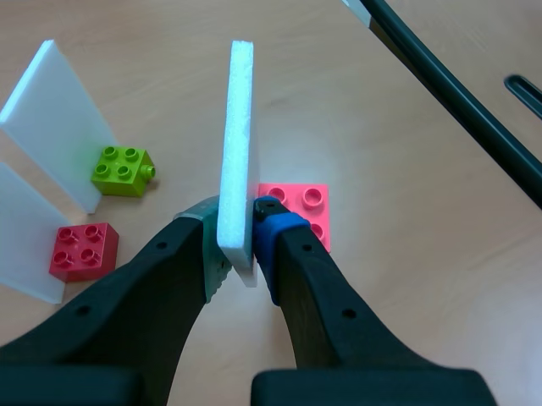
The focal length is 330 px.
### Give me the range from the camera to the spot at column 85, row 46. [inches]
I'd estimate 14.0in.

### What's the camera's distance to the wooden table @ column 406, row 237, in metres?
I'd say 0.223m.

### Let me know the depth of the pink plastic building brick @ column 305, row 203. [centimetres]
The pink plastic building brick @ column 305, row 203 sits about 14.7cm away.

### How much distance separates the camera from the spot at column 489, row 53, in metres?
The camera is 0.297m from the spot at column 489, row 53.

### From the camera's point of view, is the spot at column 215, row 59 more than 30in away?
No.

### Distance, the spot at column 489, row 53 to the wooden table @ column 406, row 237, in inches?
roughly 8.1in

